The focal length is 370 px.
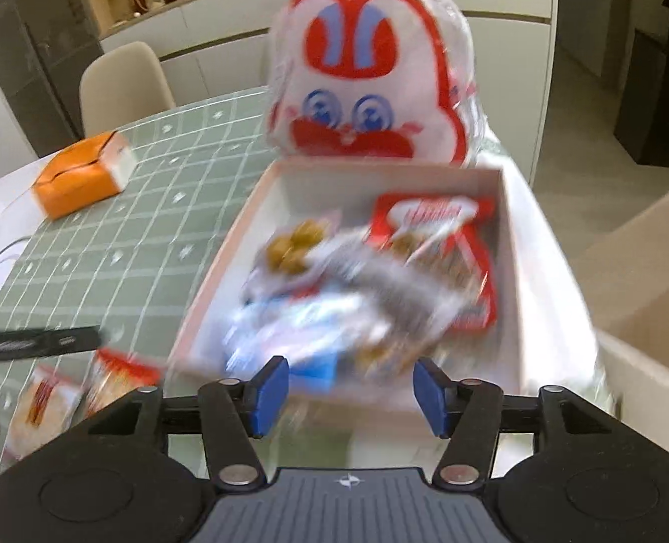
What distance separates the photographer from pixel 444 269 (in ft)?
0.805

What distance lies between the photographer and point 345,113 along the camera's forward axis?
0.310 metres

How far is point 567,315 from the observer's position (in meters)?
0.237

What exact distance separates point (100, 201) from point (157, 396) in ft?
1.697

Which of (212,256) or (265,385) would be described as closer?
(265,385)

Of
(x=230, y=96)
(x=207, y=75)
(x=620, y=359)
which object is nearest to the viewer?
(x=620, y=359)

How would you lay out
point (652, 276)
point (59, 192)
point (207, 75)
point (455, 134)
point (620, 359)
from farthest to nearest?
1. point (207, 75)
2. point (59, 192)
3. point (652, 276)
4. point (455, 134)
5. point (620, 359)

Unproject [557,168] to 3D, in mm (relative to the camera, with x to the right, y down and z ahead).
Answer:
(1086, -509, 1554)

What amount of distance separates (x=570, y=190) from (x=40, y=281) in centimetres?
186.2

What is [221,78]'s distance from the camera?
4.009 ft

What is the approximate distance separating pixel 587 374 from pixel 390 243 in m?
0.172

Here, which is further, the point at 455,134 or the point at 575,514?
the point at 455,134

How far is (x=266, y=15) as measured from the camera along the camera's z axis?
103.7 cm

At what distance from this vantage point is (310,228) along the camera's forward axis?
0.289 metres

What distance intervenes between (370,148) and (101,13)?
1.550m

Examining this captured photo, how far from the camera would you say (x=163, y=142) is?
0.543 metres

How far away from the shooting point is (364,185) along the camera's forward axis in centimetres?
31.1

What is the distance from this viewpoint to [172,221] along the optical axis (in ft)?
1.317

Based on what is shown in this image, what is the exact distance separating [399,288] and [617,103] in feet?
9.383

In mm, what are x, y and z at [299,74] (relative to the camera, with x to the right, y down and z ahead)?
(-33, -178, 306)

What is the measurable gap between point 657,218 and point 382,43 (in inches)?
15.11

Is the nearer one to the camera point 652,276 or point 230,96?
point 652,276

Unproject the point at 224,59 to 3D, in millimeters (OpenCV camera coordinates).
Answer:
(-406, -769, 1167)
